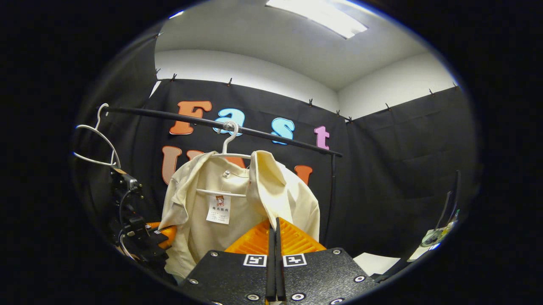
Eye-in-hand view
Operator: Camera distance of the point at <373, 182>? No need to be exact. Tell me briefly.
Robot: Roughly 103 cm.
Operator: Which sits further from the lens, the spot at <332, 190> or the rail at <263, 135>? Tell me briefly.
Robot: It's the spot at <332, 190>.
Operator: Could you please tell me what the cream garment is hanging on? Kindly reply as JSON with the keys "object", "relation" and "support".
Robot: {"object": "cream garment", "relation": "on", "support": "white hanger"}
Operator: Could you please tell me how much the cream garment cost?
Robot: I'm sorry, but the garment's price can't be told from this photo.
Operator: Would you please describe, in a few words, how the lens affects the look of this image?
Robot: Fisheye distortion with dark, rounded edges.
